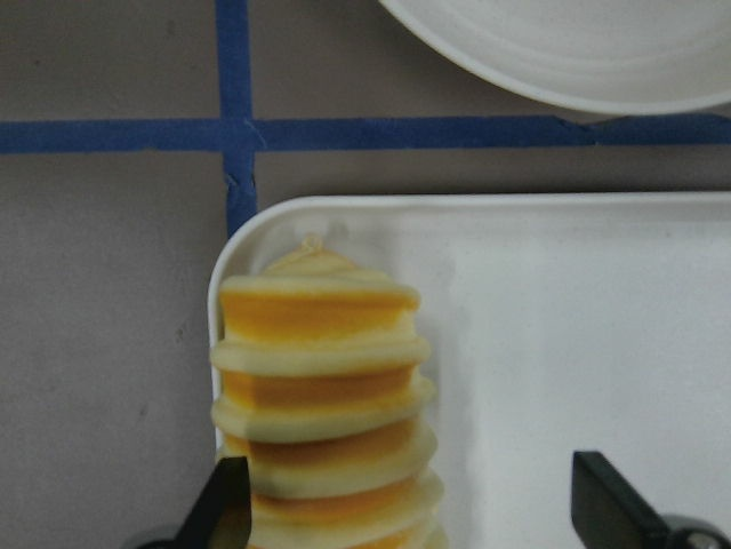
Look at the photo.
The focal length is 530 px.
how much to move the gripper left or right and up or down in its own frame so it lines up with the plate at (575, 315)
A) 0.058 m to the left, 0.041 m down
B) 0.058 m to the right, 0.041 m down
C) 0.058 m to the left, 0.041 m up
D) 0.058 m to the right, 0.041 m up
D
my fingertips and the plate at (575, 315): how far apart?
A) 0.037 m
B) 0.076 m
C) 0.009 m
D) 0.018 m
B
